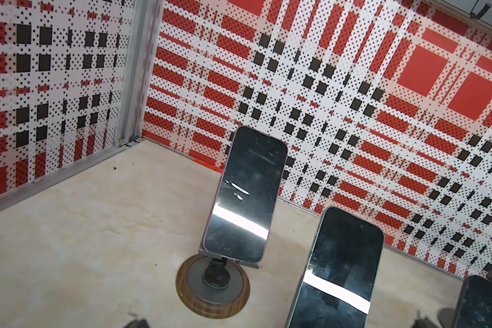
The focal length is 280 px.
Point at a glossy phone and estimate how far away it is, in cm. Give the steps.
Pixel: (332, 303)
Opposite edges: (299, 286), (369, 307)
Size in pixels = √((369 − 299)² + (307 − 286)²) = 73 px
Real size ≈ 7.2 cm
Depth = focal length × real size ÷ size in pixels = 280 × 7.2 ÷ 73 = 27.6 cm
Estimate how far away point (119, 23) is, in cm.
48.9
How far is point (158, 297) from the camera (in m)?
0.311
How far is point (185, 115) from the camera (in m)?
0.623
